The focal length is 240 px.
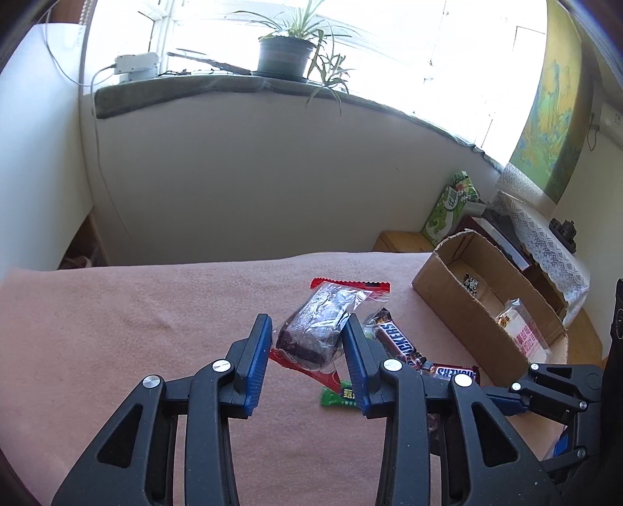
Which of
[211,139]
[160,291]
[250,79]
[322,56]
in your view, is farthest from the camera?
[211,139]

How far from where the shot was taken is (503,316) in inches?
8.55

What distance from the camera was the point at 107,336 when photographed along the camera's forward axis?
0.506 ft

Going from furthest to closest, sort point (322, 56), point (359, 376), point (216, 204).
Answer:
1. point (216, 204)
2. point (322, 56)
3. point (359, 376)

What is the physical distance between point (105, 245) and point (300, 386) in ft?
2.410

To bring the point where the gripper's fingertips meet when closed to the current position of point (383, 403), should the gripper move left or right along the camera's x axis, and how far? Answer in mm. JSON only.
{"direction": "right", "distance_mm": 25}

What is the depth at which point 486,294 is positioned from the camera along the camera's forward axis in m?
0.306

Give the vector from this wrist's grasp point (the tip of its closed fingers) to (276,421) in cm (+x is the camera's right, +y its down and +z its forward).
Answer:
(-2.3, 8.9, 1.9)

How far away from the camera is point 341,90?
49.1 cm

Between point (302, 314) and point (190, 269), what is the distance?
6.79 inches

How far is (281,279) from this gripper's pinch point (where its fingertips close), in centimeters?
12.9

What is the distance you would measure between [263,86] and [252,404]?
56.2 centimetres

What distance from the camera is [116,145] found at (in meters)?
0.387

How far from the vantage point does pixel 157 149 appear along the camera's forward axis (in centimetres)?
44.1

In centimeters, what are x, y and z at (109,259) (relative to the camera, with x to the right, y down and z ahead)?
(-64.0, 0.4, 58.3)

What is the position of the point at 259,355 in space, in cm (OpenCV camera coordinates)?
(-1.9, 4.0, 9.0)

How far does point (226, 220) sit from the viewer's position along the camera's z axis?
2.101 ft

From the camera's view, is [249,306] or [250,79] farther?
[250,79]

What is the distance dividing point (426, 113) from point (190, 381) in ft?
6.146

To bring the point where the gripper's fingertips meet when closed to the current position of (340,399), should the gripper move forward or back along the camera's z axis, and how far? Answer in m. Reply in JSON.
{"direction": "forward", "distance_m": 0.039}

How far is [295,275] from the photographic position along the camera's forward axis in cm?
26.4

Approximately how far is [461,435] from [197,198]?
2.137 ft

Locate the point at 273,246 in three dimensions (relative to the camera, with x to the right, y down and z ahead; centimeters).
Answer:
(-10.8, -3.5, 76.2)

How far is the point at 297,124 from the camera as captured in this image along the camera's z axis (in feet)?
1.693

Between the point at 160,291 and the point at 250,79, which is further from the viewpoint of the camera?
the point at 250,79

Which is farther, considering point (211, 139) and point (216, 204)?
point (216, 204)

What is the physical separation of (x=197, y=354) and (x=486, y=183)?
122.2 cm
